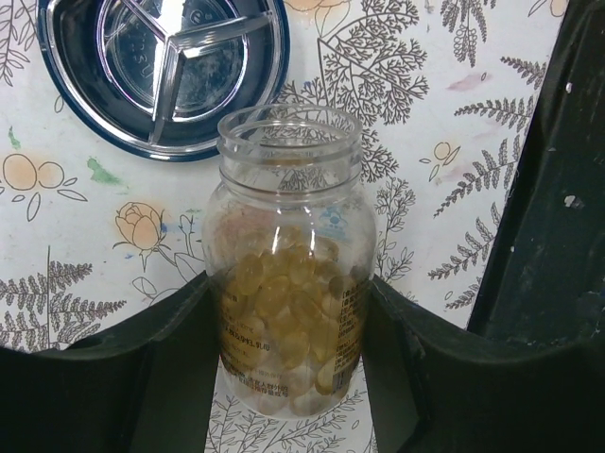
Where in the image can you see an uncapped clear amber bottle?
[289, 226]

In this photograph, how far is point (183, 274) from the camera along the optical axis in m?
0.149

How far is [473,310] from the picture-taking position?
18.2cm

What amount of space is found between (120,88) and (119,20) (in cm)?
2.0

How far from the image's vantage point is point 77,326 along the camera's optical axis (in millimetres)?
147

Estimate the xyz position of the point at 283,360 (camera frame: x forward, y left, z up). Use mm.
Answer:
(106, 3, -37)

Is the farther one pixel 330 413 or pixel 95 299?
pixel 330 413

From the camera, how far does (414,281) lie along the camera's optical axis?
169 mm

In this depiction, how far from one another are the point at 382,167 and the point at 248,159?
8.6 cm

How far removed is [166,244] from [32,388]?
103 millimetres

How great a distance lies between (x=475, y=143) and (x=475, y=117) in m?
0.011

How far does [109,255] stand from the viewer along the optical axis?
0.142 metres

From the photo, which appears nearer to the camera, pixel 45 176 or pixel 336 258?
pixel 336 258

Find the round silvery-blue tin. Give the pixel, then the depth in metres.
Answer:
(160, 65), 0.123 metres

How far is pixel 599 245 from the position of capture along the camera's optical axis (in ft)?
0.609

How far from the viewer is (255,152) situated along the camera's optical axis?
82 millimetres

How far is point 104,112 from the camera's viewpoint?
4.55 inches

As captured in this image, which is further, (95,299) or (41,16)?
(95,299)

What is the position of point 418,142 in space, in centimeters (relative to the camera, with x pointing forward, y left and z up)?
(15.2, -5.1, 3.6)
